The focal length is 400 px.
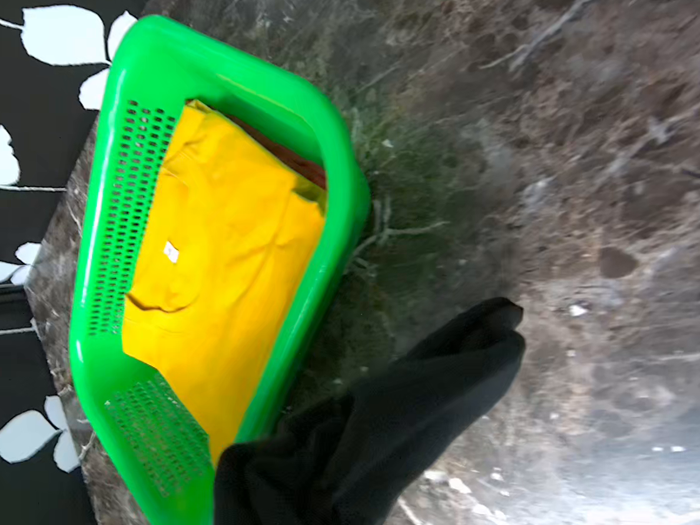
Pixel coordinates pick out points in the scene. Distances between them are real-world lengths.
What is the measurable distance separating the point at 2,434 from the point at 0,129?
469mm

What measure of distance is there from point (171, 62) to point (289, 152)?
11.9cm

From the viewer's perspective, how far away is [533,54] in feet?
0.828

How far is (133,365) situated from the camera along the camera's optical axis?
39.9 centimetres

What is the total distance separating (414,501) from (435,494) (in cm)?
2.1

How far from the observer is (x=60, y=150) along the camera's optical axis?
1.748 feet

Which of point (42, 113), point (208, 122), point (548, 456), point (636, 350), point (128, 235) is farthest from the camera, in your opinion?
point (42, 113)

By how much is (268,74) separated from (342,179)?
2.74 inches

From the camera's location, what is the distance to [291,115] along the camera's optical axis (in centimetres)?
22.7

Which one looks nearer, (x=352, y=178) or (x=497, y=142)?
(x=352, y=178)

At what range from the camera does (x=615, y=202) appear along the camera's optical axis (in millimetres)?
238

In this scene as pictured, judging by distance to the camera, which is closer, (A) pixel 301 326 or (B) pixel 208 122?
(A) pixel 301 326

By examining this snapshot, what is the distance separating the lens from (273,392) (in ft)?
0.848

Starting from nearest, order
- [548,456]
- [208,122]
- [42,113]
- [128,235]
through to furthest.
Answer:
[548,456] → [208,122] → [128,235] → [42,113]

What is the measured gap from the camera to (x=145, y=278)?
0.379 meters

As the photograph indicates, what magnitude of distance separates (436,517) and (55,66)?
23.61 inches

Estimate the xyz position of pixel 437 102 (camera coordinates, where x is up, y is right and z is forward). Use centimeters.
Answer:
(9.9, 5.5, 28.2)

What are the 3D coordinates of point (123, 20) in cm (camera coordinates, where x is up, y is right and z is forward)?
(26.8, -26.9, 44.6)

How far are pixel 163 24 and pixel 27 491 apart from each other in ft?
2.337

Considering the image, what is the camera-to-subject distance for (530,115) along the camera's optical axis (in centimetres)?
25.6

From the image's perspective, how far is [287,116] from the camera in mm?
233

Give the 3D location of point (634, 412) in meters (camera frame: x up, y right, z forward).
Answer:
(-0.077, 0.152, 0.239)

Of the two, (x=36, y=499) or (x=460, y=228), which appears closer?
(x=460, y=228)
